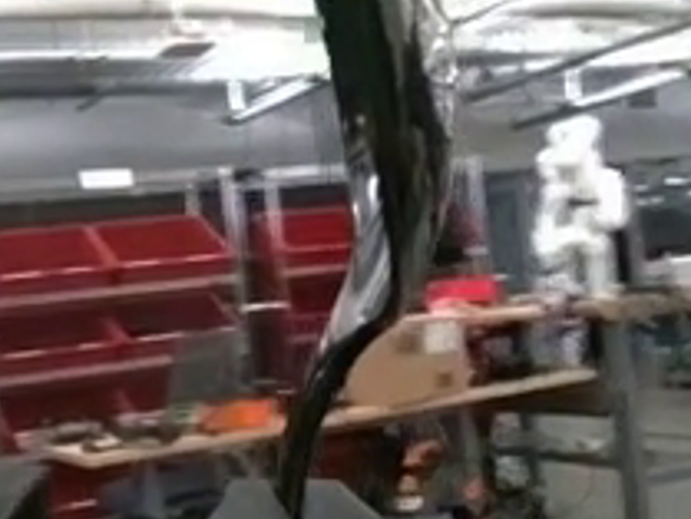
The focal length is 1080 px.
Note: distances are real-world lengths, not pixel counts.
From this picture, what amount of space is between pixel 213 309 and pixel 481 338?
1.180m

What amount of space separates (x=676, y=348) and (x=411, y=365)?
2.548 metres

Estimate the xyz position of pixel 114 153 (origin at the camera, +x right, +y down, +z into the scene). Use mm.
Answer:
(-1058, -479, 4774)

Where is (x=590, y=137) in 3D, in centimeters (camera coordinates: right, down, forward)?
(79.1, -39.9, 375.7)

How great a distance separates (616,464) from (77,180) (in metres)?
2.525

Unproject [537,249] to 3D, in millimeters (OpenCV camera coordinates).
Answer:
(616, -26, 3696)

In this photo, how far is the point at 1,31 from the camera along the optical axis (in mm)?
4588

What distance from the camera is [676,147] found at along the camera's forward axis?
576.8cm

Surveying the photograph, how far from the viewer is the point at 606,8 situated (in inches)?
217.40

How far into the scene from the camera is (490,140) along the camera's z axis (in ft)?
17.590

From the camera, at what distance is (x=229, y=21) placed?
197.41 inches

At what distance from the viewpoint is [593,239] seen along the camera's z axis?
3.650 meters

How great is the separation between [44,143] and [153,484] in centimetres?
200.9

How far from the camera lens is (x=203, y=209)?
15.747ft

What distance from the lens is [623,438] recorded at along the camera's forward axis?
12.159ft

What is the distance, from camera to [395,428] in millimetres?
3455

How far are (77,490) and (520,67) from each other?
3252mm
